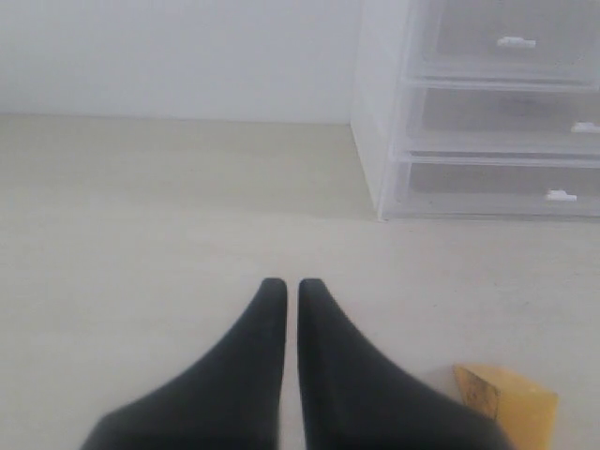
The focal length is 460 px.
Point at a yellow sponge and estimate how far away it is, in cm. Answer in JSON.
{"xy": [523, 407], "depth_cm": 26.2}
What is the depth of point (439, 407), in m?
0.061
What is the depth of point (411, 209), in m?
0.475
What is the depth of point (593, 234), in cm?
47.1
